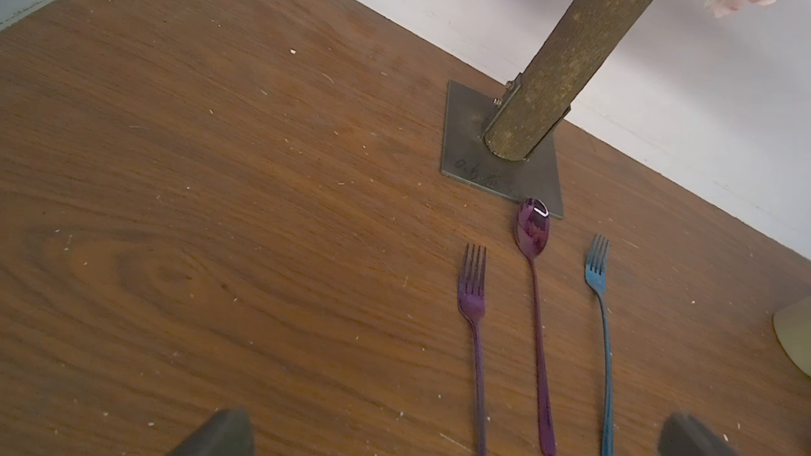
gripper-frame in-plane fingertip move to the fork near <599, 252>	6.6in to the right and 7.7in down
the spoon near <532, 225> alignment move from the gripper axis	3.2in to the right and 5.7in down
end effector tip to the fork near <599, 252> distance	16.6in
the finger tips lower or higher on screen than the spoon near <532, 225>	lower
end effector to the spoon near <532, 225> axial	11.9in
